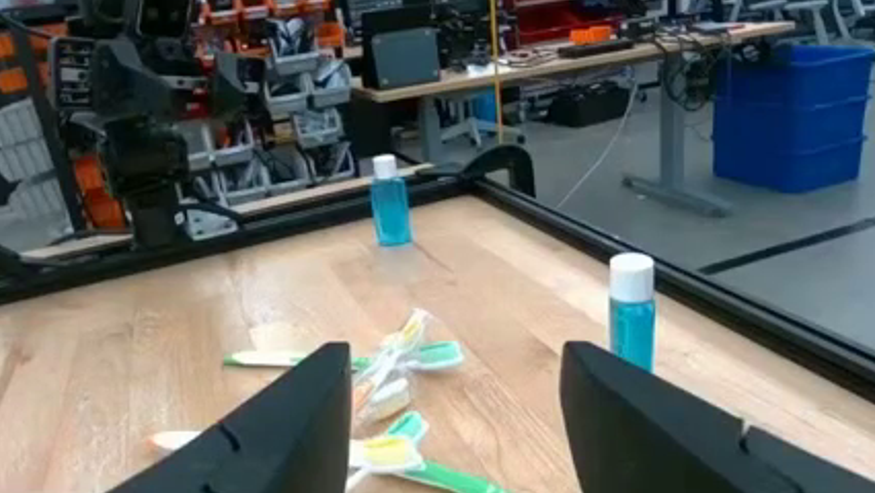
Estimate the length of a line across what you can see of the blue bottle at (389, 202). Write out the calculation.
Actual size ≈ 9.2 cm
Endpoints: (383, 154), (395, 244)
Size in the image = √((395 - 383)² + (244 - 154)²) = 91 px
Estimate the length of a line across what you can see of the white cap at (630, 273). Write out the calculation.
Actual size ≈ 2.7 cm
Endpoints: (629, 303), (632, 253)
Size in the image = √((632 - 629)² + (303 - 253)²) = 50 px
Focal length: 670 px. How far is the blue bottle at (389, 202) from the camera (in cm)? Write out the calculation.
Distance from the camera = focal length · actual size / size in the image = 670 · 9.2 / 91 = 67.7 cm
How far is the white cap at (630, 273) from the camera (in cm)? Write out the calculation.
Distance from the camera = focal length · actual size / size in the image = 670 · 2.7 / 50 = 36.2 cm
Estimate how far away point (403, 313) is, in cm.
54.0
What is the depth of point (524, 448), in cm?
36.4
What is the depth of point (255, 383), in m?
0.47
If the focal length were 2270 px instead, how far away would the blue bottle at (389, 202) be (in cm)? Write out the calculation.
Distance from the camera = focal length · actual size / size in the image = 2270 · 9.2 / 91 = 229.5 cm
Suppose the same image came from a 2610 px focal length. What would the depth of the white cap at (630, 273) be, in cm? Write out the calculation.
Distance from the camera = focal length · actual size / size in the image = 2610 · 2.7 / 50 = 140.9 cm
